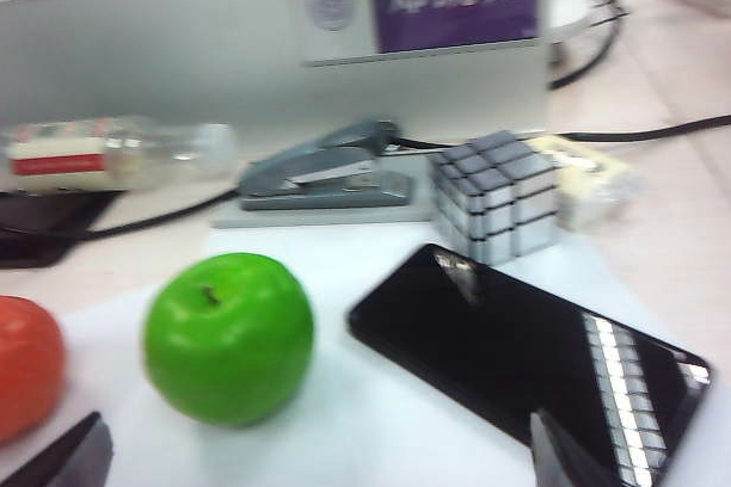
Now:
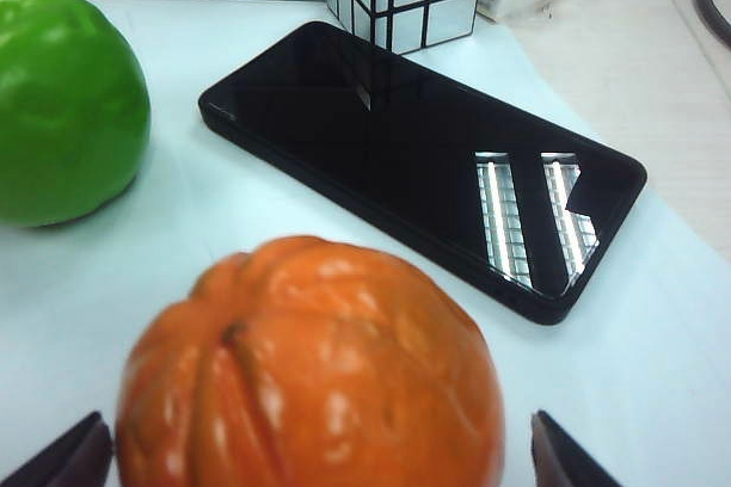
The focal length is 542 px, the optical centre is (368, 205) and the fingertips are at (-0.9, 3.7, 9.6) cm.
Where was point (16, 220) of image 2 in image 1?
[226, 422]
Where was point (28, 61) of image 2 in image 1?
[250, 314]
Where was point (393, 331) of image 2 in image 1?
out of view
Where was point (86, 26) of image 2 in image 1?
[283, 283]
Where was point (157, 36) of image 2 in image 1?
[309, 258]
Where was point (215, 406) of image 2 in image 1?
out of view
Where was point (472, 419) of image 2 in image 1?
out of view
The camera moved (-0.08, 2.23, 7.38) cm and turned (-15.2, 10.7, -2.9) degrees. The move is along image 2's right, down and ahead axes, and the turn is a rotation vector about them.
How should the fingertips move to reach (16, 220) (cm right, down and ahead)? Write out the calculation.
Same point in image 1: (226, 422)
Lens distortion: small
With the camera's turn undone = (226, 422) rotated by (15.2, -10.7, 2.9) degrees = (117, 267)
Shift in x = 117 - 16 = 101 px
Pixels from centre = 117 - 368 = -251 px
Depth = (focal length * move right - pixels from centre * move ahead) / shift = (542 * (-0.08) - (-251) * 7.38) / 101 = (-43.36 - (-1852.38)) / 101 = 1809.02 / 101 = 17.9 cm
Right of the camera = (x - centre x) * depth / focal length = (16 - 368) * 17.9 / 542 = -11.6 cm
Down from the camera = (y - centre y) * depth / focal length = (220 - 205) * 17.9 / 542 = 0.5 cm
Offset = (right, down, depth) - fingertips = (-11.6, 0.5, 17.9) - (-0.9, 3.7, 9.6) = (-10.7, -3.2, 8.3) cm
Is that point where the fingertips would close? no
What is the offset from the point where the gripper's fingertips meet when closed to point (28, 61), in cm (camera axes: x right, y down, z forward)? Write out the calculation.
Same point in image 1: (250, 314)
Lens distortion: small
With the camera's turn undone = (250, 314) rotated by (15.2, -10.7, 2.9) degrees = (139, 162)
Shift in x = 139 - 28 = 111 px
Pixels from centre = 139 - 368 = -229 px
Depth = (focal length * move right - pixels from centre * move ahead) / shift = (542 * (-0.08) - (-229) * 7.38) / 111 = (-43.36 - (-1690.02)) / 111 = 1646.66 / 111 = 14.8 cm
Right of the camera = (x - centre x) * depth / focal length = (28 - 368) * 14.8 / 542 = -9.3 cm
Down from the camera = (y - centre y) * depth / focal length = (61 - 205) * 14.8 / 542 = -3.9 cm
Offset = (right, down, depth) - fingertips = (-9.3, -3.9, 14.8) - (-0.9, 3.7, 9.6) = (-8.4, -7.6, 5.2) cm
Is that point where the fingertips would close? no
